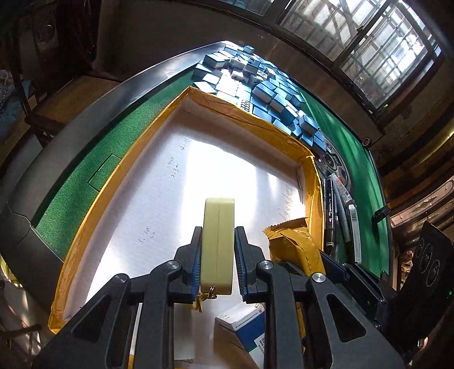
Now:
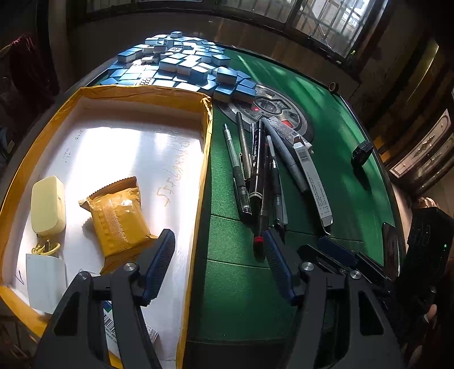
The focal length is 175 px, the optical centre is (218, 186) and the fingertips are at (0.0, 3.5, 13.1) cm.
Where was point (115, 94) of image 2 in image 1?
[229, 113]
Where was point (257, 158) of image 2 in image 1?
[331, 215]
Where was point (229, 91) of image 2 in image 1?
[310, 143]
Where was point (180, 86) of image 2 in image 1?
[277, 124]
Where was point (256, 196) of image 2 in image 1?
[331, 245]
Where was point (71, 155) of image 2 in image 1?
[178, 169]
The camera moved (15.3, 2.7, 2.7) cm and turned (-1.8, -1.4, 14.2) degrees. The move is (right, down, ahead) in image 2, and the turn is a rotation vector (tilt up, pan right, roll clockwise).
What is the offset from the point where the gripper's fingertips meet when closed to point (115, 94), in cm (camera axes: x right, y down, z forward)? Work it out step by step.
In image 1: (229, 113)
Lens distortion: too large to triangulate
Estimated depth ≈ 20.7 cm
Right of the camera ≈ -15.8 cm
Down from the camera ≈ -14.2 cm
From the fingertips = (right, down, depth) − fingertips = (-15.8, -14.2, 20.7) − (0.0, 3.5, 13.1) = (-15.8, -17.7, 7.6) cm
Between the fingers? no
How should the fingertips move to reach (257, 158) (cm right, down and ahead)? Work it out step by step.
In image 1: (331, 215)
Lens distortion: too large to triangulate
Estimated depth ≈ 21.5 cm
Right of the camera ≈ 4.9 cm
Down from the camera ≈ -3.6 cm
From the fingertips = (right, down, depth) − fingertips = (4.9, -3.6, 21.5) − (0.0, 3.5, 13.1) = (4.9, -7.1, 8.4) cm
Between the fingers? no
